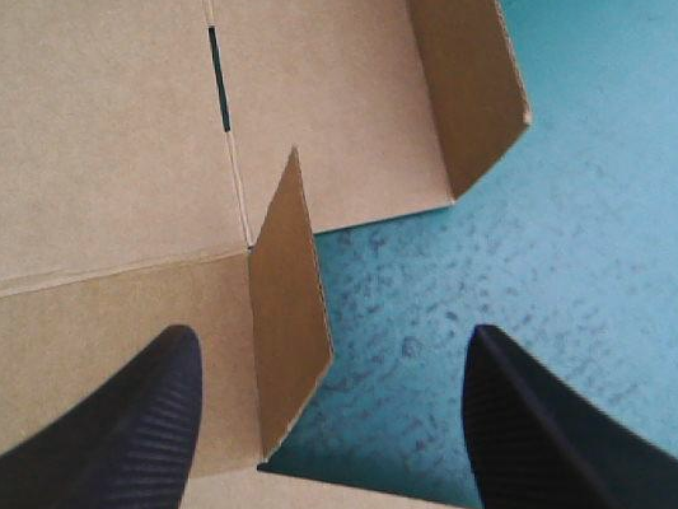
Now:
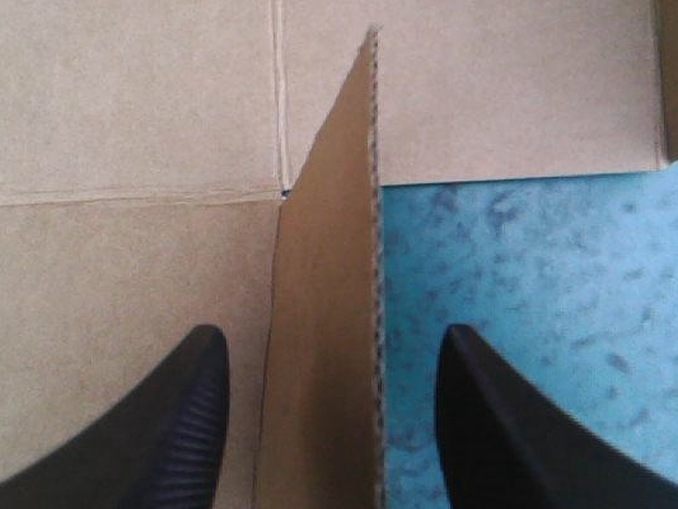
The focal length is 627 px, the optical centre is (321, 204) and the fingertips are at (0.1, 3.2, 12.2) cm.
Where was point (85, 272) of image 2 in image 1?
[129, 315]
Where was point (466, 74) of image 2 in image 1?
[344, 165]
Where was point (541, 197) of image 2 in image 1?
[396, 229]
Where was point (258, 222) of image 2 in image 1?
[236, 268]
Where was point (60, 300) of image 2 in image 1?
[115, 334]
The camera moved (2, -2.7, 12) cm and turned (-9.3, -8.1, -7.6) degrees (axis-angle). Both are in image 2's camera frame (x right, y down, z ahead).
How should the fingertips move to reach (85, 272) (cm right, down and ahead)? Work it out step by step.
Match in image 1: (129, 315)
Lens distortion: small
Corrected for the turn = (129, 315) rotated by (9.3, 8.1, 7.6) degrees = (218, 191)
Parallax in x = 218 - 85 = 133 px
Pixels from centre = 218 - 321 = -103 px
Depth = (focal length × move right - pixels from centre × move ahead) / parallax = (627 × 2 - (-103) × 12) / 133 = (1254 - (-1236)) / 133 = 2490 / 133 = 18.7 cm
Right of the camera = (x - centre x) × depth / focal length = (85 - 321) × 18.7 / 627 = -7.0 cm
Down from the camera = (y - centre y) × depth / focal length = (272 - 204) × 18.7 / 627 = 2.0 cm
Offset = (right, down, depth) - fingertips = (-7.0, 2.0, 18.7) - (0.1, 3.2, 12.2) = (-7.1, -1.2, 6.5) cm
If I closed now, would that point be between the fingertips? no
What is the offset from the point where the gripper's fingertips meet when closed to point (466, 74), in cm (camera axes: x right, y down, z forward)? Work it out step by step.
Match in image 1: (344, 165)
Lens distortion: small, but the point shifts too little to triangulate reliably
Estimated depth ≈ 17.6 cm
Right of the camera = (x - centre x) × depth / focal length = (466 - 321) × 17.6 / 627 = 4.1 cm
Down from the camera = (y - centre y) × depth / focal length = (74 - 204) × 17.6 / 627 = -3.6 cm
Offset = (right, down, depth) - fingertips = (4.1, -3.6, 17.6) - (0.1, 3.2, 12.2) = (4.0, -6.8, 5.4) cm
If I closed now, would that point be between the fingertips? no
